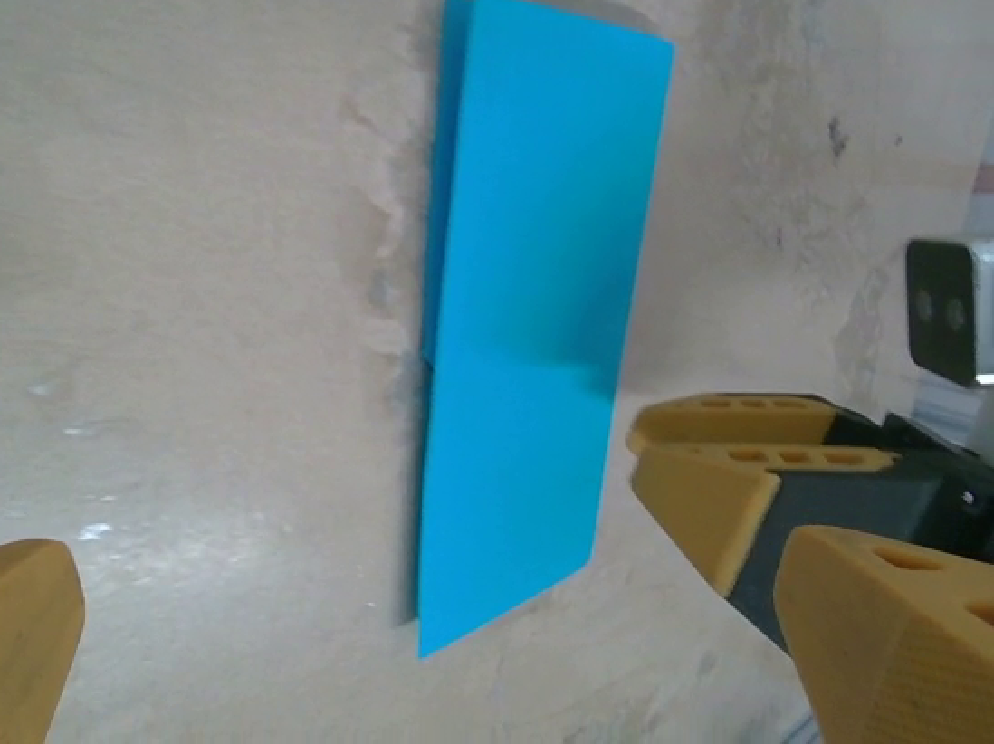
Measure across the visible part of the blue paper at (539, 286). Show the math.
Physical size ≈ 20.1 cm
Endpoints: (516, 605), (559, 11)
Size in the image = √((559 - 516)² + (605 - 11)²) = 596 px
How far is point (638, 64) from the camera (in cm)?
23.0
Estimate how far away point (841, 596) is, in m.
0.081
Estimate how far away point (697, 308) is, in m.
0.314
